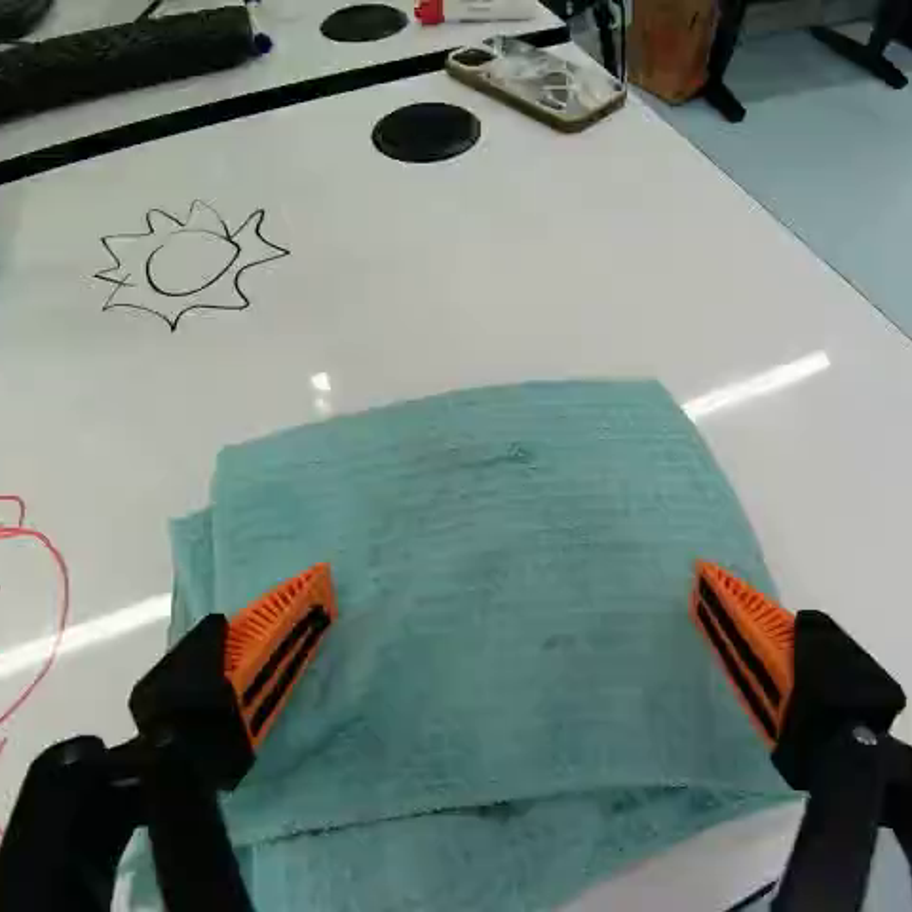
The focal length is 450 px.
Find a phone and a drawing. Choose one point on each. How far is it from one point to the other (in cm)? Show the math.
Phone: at (569, 95), depth ≈ 37.9 cm
Drawing: at (179, 266), depth ≈ 30.4 cm
Offset across the image ≈ 32.7 cm
Depth offset = 37.9 - 30.4 = 7.5 cm
Total distance = sqrt(offset across the image^2 + depth offset^2) = sqrt(32.7^2 + 7.5^2) = 33.5 cm
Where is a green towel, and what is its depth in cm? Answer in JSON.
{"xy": [513, 721], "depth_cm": 16.1}
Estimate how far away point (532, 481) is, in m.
0.21
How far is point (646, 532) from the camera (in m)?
0.20
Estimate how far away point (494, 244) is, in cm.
31.0
